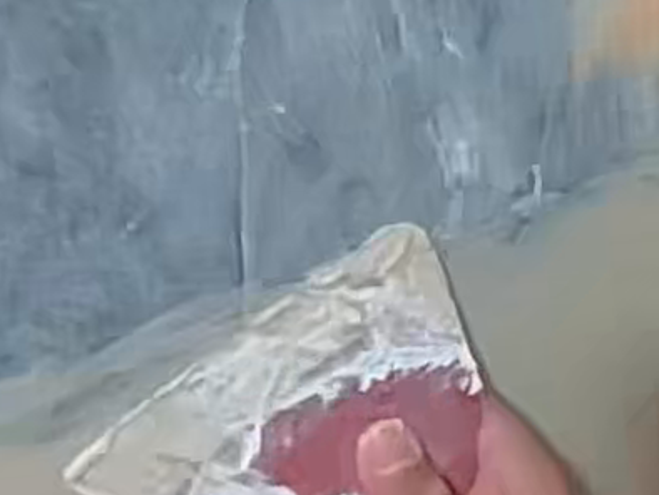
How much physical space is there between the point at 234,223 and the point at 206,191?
1.4 cm

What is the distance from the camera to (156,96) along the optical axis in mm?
302

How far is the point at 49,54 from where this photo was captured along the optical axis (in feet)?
0.929

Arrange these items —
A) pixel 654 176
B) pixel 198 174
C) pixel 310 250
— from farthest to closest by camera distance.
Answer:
1. pixel 654 176
2. pixel 310 250
3. pixel 198 174

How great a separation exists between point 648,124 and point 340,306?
11.6cm

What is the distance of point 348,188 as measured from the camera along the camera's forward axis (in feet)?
1.136

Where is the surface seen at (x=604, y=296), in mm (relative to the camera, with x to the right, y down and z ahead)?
(98, 18, 426)

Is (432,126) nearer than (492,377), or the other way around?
(432,126)

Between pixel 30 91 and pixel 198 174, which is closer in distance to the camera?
pixel 30 91

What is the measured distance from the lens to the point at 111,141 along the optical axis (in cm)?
30.4

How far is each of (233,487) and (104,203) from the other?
0.109 m

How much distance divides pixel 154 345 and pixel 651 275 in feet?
0.612

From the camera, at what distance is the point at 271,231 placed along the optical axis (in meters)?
0.343

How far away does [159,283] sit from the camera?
338 mm

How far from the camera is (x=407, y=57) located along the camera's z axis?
326 mm

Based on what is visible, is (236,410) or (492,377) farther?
(492,377)

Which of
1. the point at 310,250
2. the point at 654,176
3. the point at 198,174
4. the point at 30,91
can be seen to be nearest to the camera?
the point at 30,91

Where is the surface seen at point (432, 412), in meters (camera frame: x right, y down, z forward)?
(0.033, 0.053, 0.390)

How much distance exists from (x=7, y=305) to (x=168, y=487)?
0.271 feet

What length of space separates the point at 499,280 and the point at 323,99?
0.112 metres

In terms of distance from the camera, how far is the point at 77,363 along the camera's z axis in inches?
13.44

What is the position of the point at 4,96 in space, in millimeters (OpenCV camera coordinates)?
(-73, -34, 285)

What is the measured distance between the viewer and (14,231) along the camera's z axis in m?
0.307
